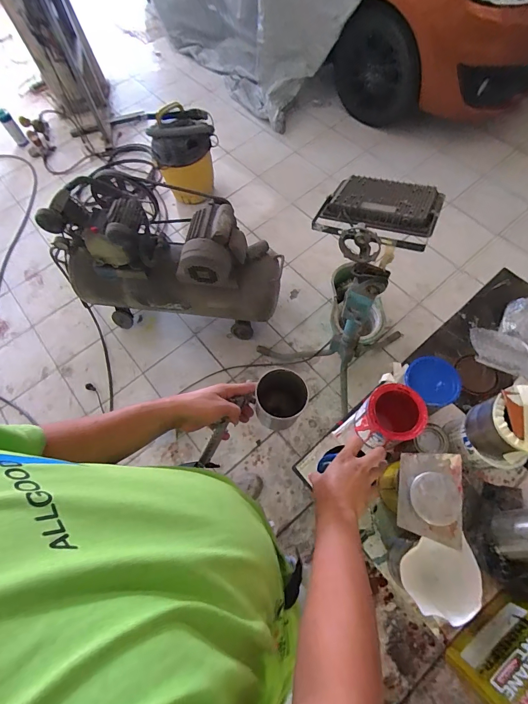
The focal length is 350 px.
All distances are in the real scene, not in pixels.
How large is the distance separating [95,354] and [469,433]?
1.656 m

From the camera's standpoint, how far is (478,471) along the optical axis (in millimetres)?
726

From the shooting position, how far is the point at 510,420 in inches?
20.18

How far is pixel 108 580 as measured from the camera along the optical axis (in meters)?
0.231

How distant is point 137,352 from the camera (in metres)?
1.749

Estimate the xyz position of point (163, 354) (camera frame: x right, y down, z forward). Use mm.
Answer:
(-502, 13, 1723)

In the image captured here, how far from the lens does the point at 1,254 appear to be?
2.180 metres

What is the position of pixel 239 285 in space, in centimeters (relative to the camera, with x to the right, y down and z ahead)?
(-9.7, -25.8, 134.2)

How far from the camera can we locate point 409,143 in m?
2.230

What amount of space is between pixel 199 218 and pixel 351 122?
171.2 cm

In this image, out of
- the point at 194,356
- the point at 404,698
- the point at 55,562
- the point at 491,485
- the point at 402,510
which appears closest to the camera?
the point at 55,562

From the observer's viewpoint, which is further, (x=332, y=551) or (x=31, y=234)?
(x=31, y=234)

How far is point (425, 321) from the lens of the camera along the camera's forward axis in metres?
1.597

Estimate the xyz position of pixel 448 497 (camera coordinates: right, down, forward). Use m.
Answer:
(0.289, 0.227, 0.541)

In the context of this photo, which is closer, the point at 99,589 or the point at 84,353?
the point at 99,589

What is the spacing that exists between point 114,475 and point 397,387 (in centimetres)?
51.2

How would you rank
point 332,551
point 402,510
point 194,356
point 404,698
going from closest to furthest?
point 332,551, point 402,510, point 404,698, point 194,356

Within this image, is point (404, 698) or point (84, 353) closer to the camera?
point (404, 698)

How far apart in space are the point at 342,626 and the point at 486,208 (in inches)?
91.91

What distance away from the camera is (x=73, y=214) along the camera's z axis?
1203 mm

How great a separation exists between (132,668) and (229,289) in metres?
1.238

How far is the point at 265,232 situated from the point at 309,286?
0.480 m

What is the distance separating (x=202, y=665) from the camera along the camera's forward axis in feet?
0.741
